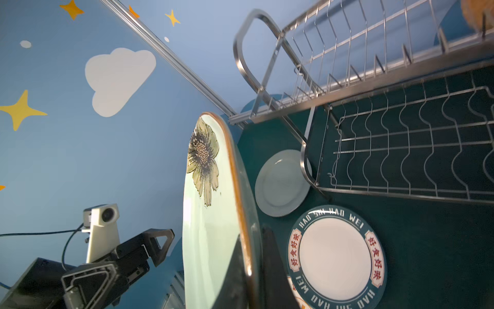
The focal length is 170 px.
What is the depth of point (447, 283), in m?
0.271
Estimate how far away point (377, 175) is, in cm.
41.0
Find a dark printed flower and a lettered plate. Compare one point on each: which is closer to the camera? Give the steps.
Dark printed flower: at (203, 145), depth ≈ 17.3 cm
Lettered plate: at (337, 259), depth ≈ 37.2 cm
Compare the depths: 17.3 < 37.2
Closer: dark printed flower
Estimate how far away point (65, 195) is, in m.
0.539
